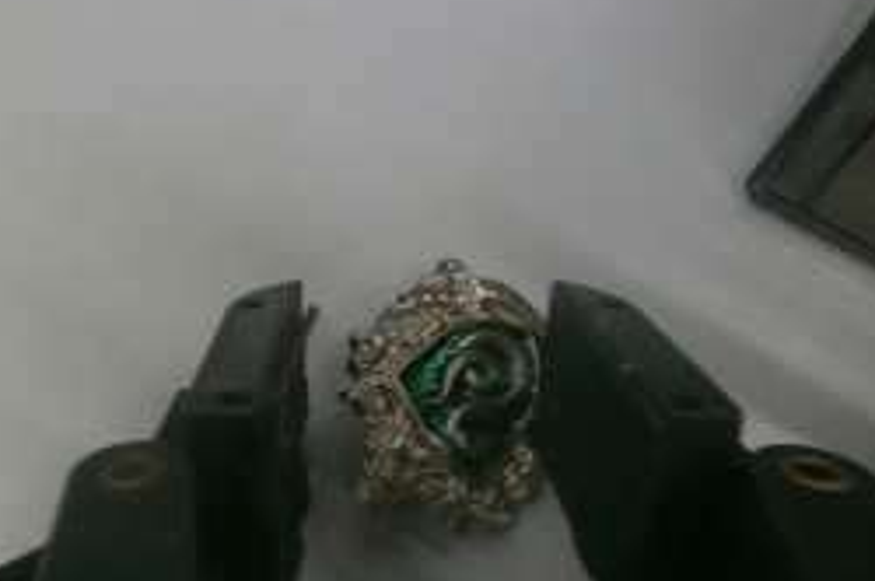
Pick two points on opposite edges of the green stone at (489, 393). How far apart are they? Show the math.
Real span ≈ 1.6 cm
Edges: (444, 338), (524, 435)
Span in pixels = sqrt((524 - 444)^2 + (435 - 338)^2) = 126 px
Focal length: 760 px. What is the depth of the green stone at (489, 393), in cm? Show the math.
Depth = focal length * real span / span in pixels = 760 * 1.6 / 126 = 9.7 cm
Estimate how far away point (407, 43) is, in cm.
15.7
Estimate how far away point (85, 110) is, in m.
0.144
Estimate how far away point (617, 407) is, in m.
0.074
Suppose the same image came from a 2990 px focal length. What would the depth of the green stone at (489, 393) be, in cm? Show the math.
Depth = focal length * real span / span in pixels = 2990 * 1.6 / 126 = 38.0 cm
